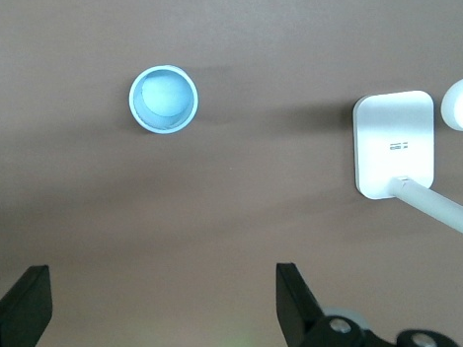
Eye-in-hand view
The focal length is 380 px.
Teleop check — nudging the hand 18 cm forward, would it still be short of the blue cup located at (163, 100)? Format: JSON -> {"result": true}
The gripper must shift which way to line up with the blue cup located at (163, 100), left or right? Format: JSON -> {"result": "left"}
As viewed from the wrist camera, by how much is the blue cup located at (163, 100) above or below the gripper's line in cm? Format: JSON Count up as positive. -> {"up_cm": 5.9}
